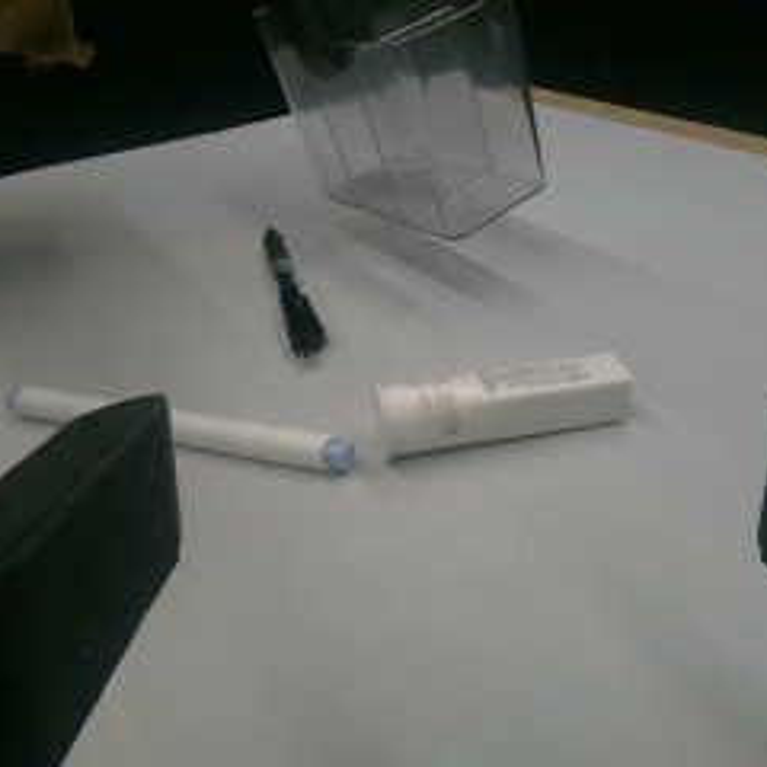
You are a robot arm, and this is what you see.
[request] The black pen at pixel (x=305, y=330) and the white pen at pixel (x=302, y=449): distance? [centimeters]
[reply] 8
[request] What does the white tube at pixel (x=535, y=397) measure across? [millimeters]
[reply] 24
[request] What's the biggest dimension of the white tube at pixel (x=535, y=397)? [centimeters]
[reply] 9
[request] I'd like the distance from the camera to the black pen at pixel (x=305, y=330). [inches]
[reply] 12
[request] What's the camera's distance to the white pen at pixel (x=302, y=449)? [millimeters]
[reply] 236
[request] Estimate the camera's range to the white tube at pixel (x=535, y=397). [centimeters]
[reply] 24
